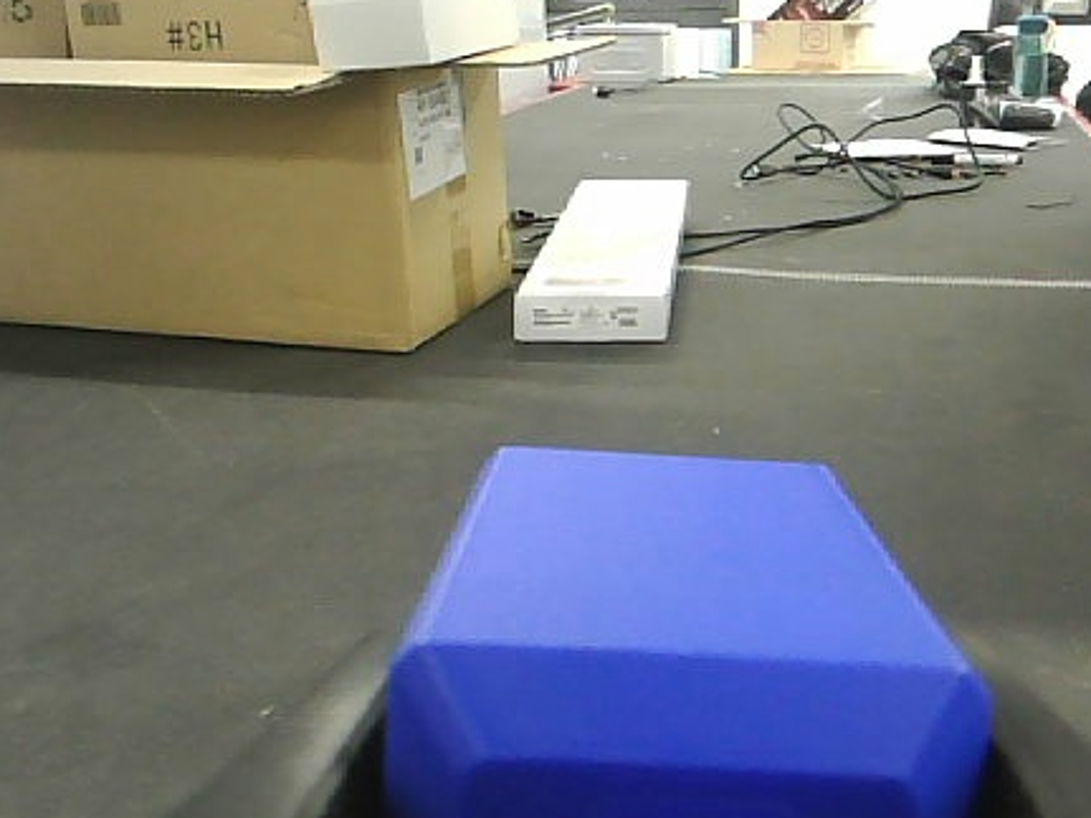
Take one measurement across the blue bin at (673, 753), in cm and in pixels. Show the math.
True size ≈ 4.5 cm
Edges: (388, 753), (983, 753)
Apparent size = 983 - 388 = 595 px
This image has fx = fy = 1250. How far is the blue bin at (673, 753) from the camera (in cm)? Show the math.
Distance = focal length * true size / apparent size = 1250 * 4.5 / 595 = 9.5 cm
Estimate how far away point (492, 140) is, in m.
1.241
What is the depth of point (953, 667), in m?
0.096
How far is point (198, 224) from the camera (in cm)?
110.2
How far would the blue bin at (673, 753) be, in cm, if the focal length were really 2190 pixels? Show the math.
Distance = focal length * true size / apparent size = 2190 * 4.5 / 595 = 16.6 cm
